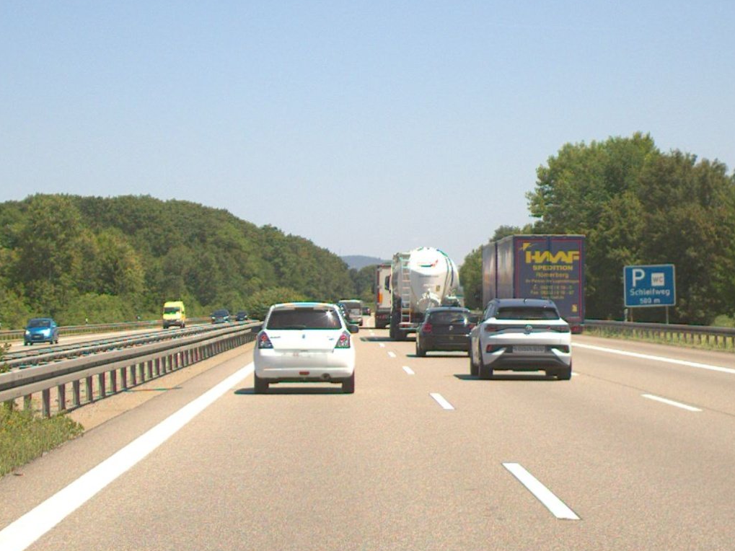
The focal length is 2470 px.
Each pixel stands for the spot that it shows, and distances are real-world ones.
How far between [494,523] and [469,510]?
1.01 meters

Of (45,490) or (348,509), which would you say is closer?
(348,509)

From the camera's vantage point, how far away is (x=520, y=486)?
798 inches

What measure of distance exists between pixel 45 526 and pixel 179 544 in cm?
163

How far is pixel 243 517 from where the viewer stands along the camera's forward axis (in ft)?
57.2

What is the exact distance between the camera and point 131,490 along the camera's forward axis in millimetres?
19986

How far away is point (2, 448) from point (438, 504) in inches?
180

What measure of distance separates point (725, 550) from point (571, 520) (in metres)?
2.05

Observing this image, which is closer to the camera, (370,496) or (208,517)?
(208,517)

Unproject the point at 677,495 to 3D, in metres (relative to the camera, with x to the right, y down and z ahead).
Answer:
(2.48, 1.74, 19.69)

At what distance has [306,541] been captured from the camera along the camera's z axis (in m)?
15.7

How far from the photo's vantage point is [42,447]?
928 inches

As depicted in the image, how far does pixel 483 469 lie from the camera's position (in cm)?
2226

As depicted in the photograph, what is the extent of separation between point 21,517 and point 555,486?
4953mm

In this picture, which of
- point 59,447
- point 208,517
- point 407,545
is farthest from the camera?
point 59,447

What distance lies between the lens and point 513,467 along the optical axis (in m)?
22.8

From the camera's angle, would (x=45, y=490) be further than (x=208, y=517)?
Yes

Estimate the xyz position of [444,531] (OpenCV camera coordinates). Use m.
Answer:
(0.51, 1.68, 16.38)

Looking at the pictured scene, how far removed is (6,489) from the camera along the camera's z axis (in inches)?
781

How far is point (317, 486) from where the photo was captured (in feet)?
66.3

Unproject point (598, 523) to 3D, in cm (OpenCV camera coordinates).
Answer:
(160, 171, 1714)

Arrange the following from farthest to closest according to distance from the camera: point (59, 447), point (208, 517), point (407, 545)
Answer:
point (59, 447)
point (208, 517)
point (407, 545)

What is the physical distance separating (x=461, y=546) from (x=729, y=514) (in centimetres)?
314
